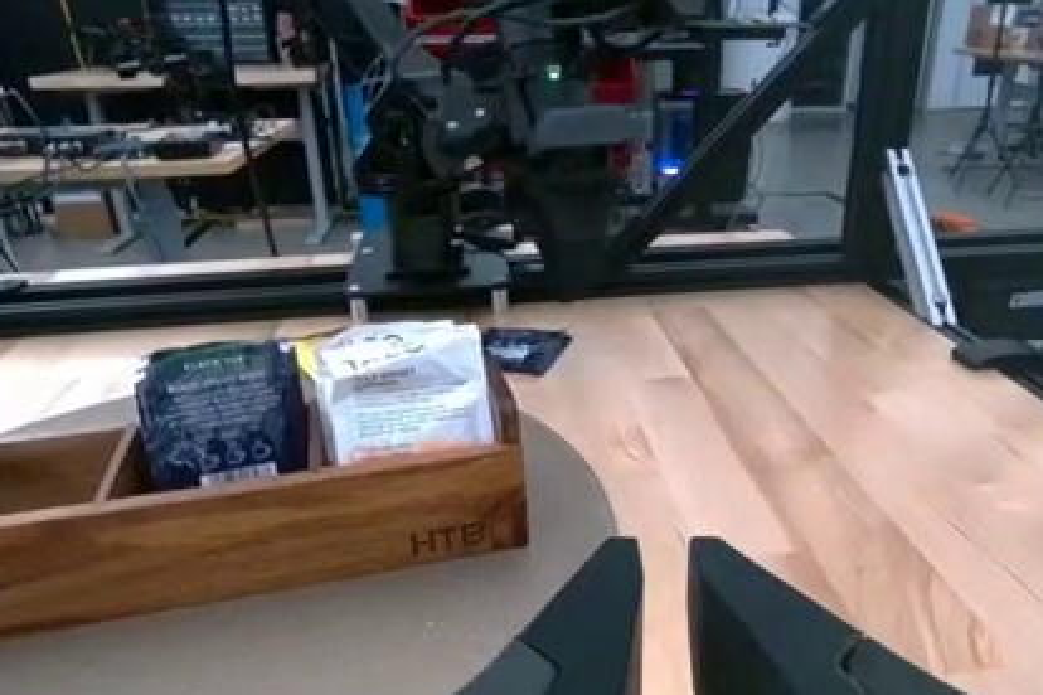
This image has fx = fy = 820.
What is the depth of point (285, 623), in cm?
30.9
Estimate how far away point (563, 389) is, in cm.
49.8
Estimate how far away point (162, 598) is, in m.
0.31
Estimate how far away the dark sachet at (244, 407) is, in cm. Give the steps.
True size ≈ 6.6 cm
Endpoints: (139, 423), (303, 399)
Size in pixels = √((303 - 139)² + (423 - 399)²) = 166 px
Depth = focal length · true size / size in pixels = 820 · 6.6 / 166 = 32.6 cm
